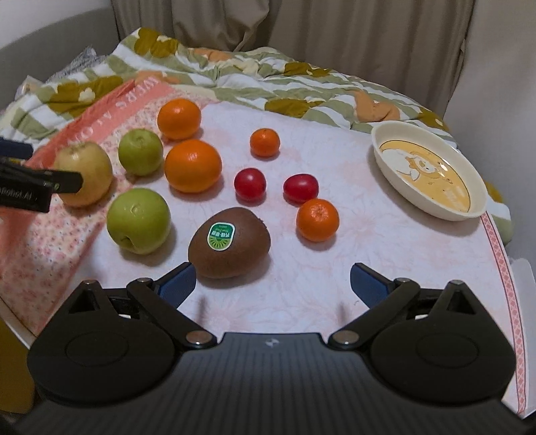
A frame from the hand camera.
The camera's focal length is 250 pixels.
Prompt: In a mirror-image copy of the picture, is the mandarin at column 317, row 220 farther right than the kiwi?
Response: no

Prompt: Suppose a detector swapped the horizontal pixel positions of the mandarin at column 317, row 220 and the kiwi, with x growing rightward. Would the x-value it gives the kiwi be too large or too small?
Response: too large

